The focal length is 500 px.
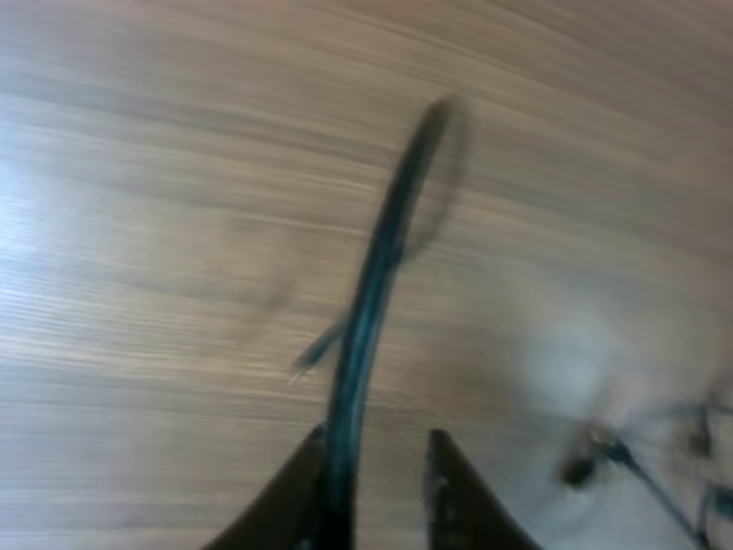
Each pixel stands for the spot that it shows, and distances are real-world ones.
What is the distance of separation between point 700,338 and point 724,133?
178 mm

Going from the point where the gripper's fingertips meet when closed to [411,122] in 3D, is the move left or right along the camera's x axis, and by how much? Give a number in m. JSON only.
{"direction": "right", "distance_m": 0.027}

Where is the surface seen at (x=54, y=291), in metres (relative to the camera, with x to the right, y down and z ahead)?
(-0.167, 0.009, 0.271)

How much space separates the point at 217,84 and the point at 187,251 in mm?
100

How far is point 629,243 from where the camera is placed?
1.243 ft

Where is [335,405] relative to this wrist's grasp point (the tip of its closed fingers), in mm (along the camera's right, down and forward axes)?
(-22, 48, 217)

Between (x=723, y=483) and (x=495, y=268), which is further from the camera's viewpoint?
(x=723, y=483)

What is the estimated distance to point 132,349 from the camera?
28.1 centimetres

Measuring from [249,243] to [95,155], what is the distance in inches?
3.75

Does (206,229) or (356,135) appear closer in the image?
(206,229)

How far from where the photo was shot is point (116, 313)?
279 millimetres

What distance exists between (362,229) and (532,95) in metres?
0.17

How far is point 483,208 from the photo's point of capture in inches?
13.54

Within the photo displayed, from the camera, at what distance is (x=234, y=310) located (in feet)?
0.97

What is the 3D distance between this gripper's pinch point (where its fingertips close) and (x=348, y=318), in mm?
221

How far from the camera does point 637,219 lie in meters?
0.38

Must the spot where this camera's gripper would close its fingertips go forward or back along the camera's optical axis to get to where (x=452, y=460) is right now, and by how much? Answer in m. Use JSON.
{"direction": "back", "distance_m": 0.018}

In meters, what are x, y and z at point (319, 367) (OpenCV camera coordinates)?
(-0.029, 0.057, 0.309)

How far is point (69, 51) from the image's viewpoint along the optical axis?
27.5 cm

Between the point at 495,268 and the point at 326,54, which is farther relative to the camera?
the point at 495,268

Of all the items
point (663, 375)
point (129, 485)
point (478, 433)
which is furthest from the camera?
point (663, 375)

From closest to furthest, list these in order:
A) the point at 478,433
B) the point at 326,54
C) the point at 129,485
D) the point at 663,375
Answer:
the point at 129,485
the point at 326,54
the point at 478,433
the point at 663,375

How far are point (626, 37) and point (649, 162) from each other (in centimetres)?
10.1

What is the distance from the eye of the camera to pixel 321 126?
12.33 inches

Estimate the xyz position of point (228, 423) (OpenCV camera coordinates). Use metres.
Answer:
(-0.081, 0.088, 0.294)

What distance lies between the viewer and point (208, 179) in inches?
11.57

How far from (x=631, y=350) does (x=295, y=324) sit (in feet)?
0.86
